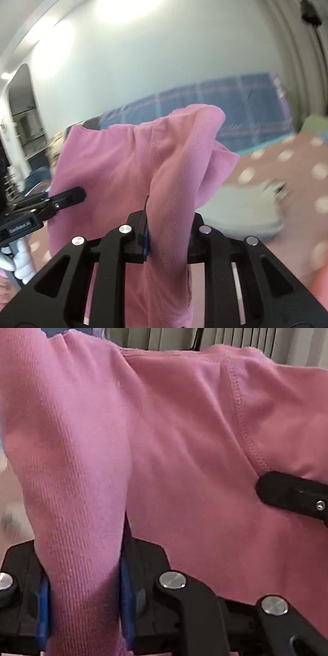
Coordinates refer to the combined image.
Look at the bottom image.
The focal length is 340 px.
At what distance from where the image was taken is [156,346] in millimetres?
1347

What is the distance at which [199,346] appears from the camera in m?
1.234

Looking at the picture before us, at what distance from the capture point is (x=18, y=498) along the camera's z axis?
649 millimetres

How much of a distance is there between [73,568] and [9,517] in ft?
1.702

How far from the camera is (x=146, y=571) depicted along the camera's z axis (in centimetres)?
9.4

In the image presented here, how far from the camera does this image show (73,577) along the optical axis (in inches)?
3.58

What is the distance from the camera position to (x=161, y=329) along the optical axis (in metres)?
1.302

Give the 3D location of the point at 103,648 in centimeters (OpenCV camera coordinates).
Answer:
(-1.6, 5.0, 9.7)

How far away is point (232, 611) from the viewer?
84mm

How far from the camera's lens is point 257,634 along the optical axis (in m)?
0.073

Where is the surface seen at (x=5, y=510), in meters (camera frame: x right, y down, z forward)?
(-0.301, 0.044, 0.598)

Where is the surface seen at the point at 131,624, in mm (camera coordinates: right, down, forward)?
(-7, 33, 78)

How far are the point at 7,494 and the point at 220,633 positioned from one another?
672mm

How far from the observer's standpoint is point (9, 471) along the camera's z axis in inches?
28.02

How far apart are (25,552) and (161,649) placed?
49mm
